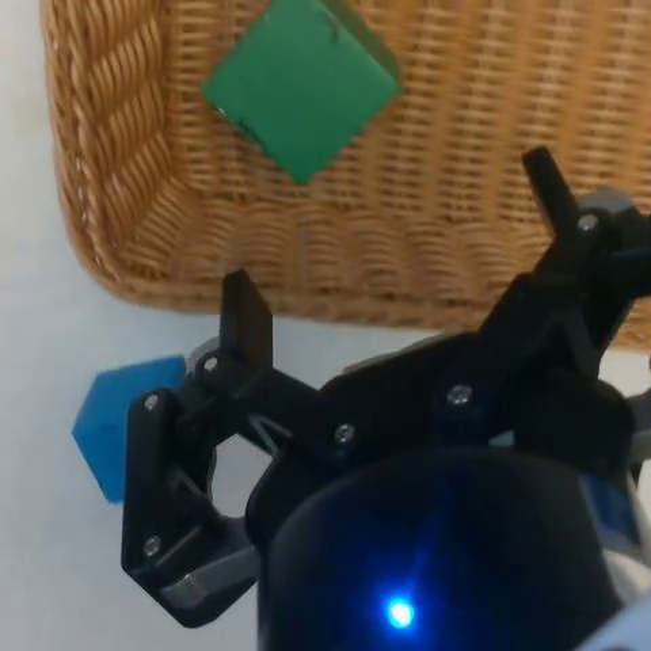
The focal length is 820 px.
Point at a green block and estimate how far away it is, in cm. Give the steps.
Pixel: (308, 73)
Endpoints: (251, 26), (360, 130)
Size in pixels = sqrt((360 - 251)**2 + (130 - 26)**2) = 151 px
Real size ~ 5.0 cm
Distance = focal length * real size / size in pixels = 820 * 5.0 / 151 = 27.2 cm
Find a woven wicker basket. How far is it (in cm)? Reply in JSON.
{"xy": [411, 233], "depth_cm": 35.1}
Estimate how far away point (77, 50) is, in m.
0.282
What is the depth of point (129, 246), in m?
0.332
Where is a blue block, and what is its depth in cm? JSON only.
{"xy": [101, 423], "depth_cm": 38.9}
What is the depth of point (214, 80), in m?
0.281
